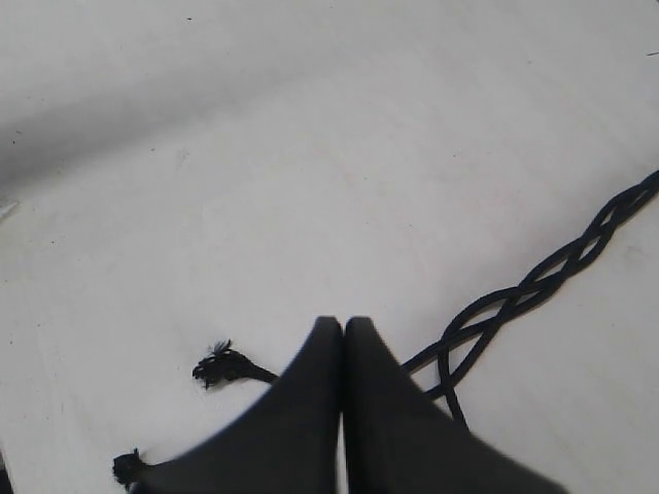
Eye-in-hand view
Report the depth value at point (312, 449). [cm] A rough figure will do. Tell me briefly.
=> 6 centimetres or so.
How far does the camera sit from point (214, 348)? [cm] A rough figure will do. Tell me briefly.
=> Around 33 centimetres.
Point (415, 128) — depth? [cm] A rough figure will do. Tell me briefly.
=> I'd say 44 centimetres.
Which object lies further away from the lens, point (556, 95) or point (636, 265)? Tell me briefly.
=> I think point (556, 95).
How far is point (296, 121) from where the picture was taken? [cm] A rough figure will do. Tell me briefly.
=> 43 centimetres.
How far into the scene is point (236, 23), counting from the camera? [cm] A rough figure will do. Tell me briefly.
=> Somewhere near 49 centimetres.
